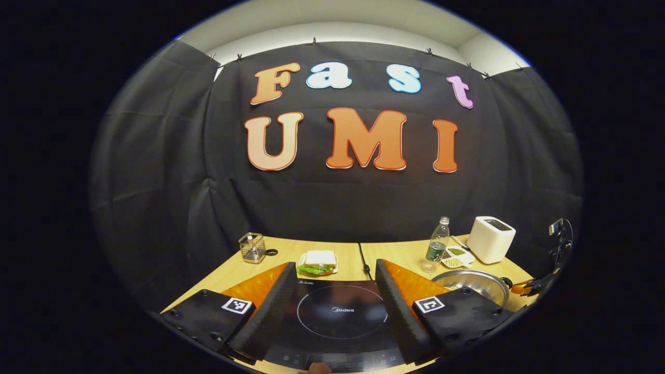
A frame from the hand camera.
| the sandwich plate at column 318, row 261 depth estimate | 49 centimetres |
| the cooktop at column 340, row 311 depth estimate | 26 centimetres |
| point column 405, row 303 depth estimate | 7 centimetres |
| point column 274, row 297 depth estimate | 8 centimetres |
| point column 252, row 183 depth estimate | 77 centimetres |
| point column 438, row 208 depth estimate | 70 centimetres |
